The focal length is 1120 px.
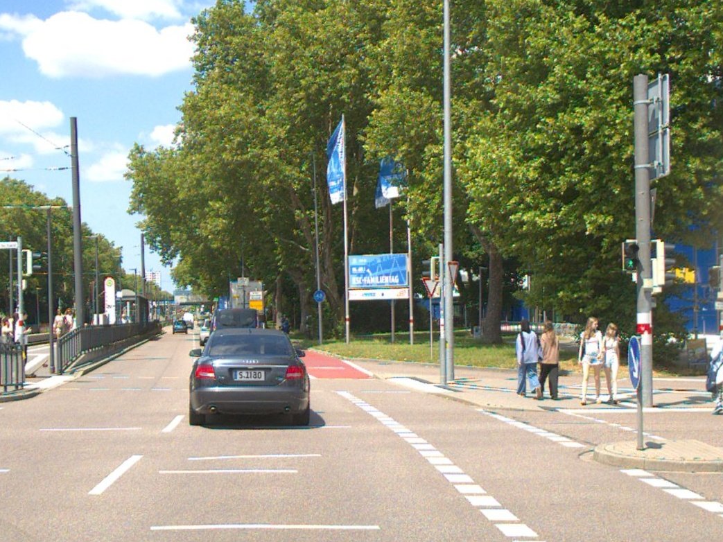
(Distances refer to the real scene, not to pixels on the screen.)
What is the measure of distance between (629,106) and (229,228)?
33.1 m

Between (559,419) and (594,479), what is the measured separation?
23.5ft

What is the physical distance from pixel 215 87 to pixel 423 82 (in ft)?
52.9

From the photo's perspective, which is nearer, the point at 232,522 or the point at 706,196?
the point at 232,522

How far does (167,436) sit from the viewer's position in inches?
589

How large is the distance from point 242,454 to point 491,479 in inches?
128

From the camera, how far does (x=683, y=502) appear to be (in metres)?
9.80

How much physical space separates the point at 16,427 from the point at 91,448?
321 cm

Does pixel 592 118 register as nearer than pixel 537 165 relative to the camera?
Yes

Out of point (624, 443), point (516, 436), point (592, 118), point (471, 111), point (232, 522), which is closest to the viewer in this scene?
point (232, 522)

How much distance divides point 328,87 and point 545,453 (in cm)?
4548

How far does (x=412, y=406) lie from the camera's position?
820 inches

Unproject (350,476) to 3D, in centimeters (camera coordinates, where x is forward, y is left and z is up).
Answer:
(1108, 11, -195)

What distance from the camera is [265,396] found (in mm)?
15725

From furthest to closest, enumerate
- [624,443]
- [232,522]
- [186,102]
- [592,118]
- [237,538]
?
[186,102]
[592,118]
[624,443]
[232,522]
[237,538]

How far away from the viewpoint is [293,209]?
67434mm

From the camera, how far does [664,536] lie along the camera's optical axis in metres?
8.15

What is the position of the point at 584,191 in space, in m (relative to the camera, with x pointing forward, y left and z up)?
(37.05, -7.23, 2.46)

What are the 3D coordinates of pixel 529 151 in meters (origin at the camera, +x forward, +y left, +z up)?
(39.60, -5.82, 3.95)

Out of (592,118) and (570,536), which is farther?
(592,118)

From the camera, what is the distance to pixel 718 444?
13.2 m

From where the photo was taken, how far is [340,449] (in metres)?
13.4

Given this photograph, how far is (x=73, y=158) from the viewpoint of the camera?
42623 millimetres
